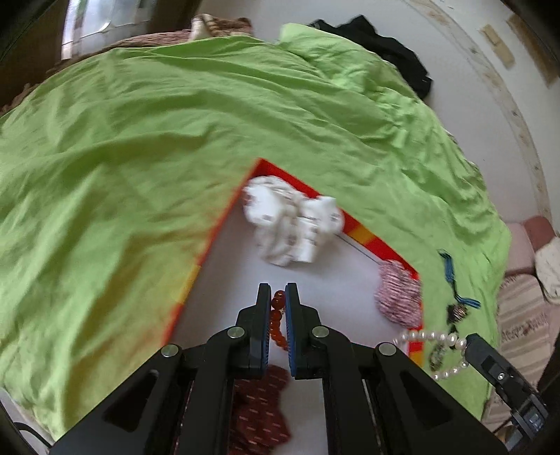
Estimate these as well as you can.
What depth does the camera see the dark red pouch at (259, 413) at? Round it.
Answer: 9 centimeters
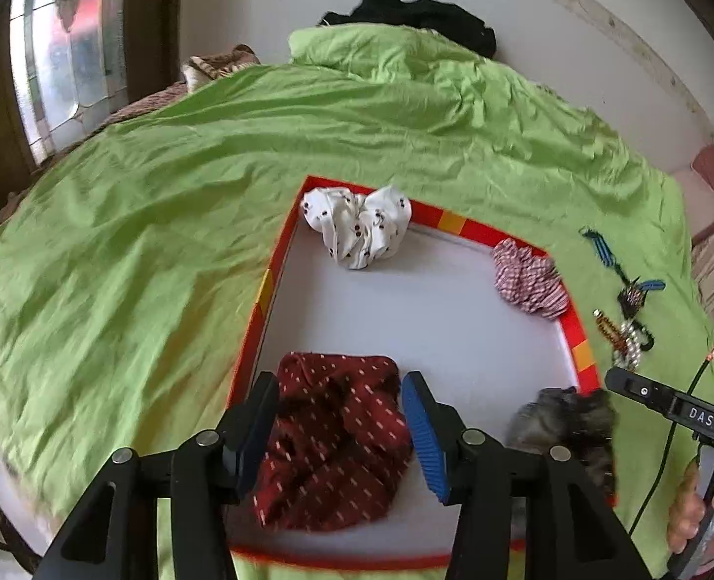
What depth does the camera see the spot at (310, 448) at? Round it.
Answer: 12 centimeters
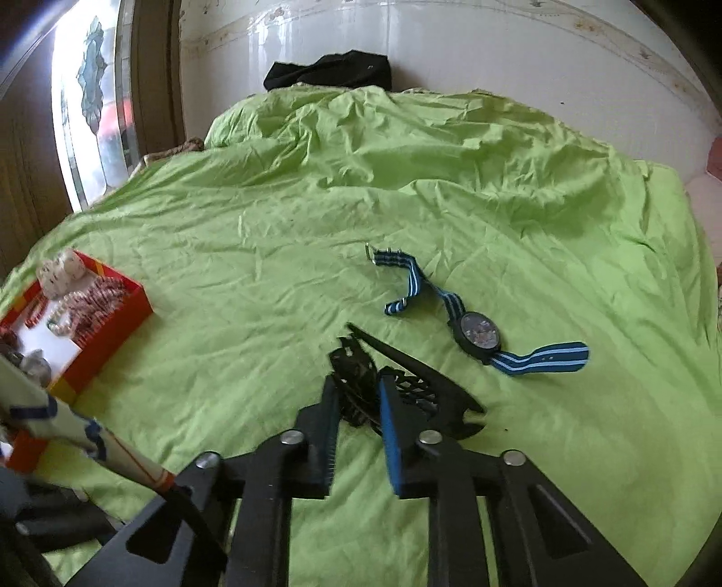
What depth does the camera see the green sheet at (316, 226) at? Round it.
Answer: 31 centimeters
